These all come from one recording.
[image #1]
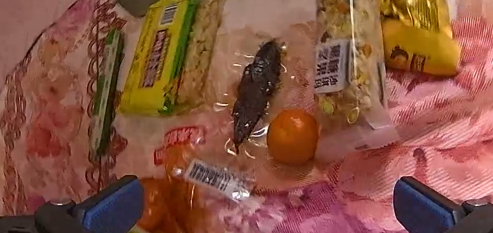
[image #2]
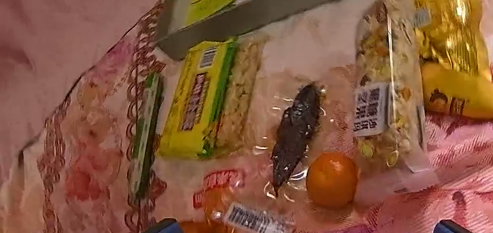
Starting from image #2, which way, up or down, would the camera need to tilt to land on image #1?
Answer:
Down
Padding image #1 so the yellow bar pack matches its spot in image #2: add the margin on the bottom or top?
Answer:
Top
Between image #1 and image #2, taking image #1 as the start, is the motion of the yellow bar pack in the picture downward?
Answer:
Yes
